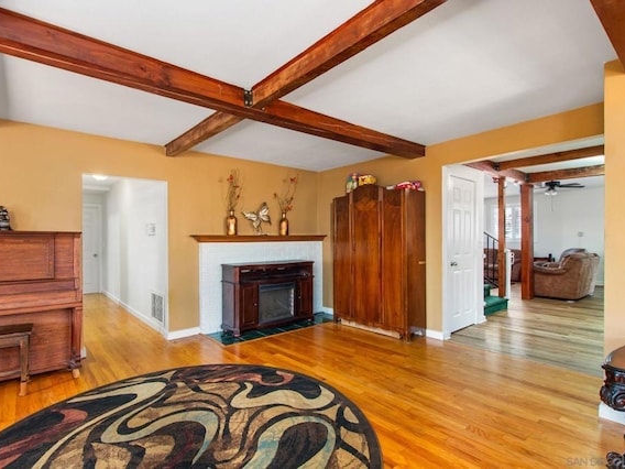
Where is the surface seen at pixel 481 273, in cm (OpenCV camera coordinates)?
(252, 59, 509)

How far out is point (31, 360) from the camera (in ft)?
9.72

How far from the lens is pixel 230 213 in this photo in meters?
4.84

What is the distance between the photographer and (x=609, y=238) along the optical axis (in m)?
2.45

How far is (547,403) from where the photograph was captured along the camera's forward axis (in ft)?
8.72

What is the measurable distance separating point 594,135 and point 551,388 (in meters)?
2.29

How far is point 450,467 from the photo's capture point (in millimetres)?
1917

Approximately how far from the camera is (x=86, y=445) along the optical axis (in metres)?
1.96

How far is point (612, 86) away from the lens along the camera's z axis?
7.90ft

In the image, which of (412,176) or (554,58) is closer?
(554,58)

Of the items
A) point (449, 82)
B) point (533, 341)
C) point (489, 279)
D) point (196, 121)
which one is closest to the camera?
point (449, 82)

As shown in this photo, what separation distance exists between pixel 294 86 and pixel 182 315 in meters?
3.35

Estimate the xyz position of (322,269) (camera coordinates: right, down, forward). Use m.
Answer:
(0.17, 0.62, 5.94)

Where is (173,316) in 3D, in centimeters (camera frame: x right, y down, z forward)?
(-184, 108, 426)

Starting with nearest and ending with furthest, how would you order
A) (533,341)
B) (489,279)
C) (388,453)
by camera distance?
(388,453), (533,341), (489,279)

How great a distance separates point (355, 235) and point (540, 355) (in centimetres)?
250

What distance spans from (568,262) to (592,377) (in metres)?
4.32

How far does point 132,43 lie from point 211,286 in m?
3.28

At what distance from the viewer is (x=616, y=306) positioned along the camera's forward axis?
2423mm

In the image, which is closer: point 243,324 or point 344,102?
point 344,102

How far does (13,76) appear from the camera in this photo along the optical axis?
2304 mm

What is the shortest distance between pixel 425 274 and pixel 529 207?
400cm

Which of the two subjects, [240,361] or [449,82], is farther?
[240,361]
